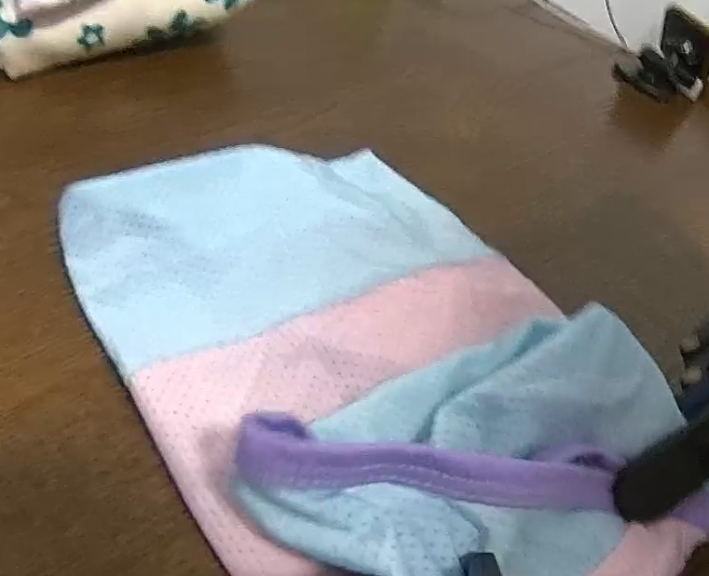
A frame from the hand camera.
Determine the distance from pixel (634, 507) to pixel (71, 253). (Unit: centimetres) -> 18.9
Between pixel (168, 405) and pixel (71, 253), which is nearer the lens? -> pixel (168, 405)
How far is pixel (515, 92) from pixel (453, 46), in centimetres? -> 6.4
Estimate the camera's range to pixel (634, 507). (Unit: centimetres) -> 17.1
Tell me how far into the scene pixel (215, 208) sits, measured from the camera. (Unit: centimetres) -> 23.4
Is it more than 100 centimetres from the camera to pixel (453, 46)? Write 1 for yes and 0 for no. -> 0
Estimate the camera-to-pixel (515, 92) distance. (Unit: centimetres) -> 42.6
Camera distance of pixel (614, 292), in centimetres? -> 29.2
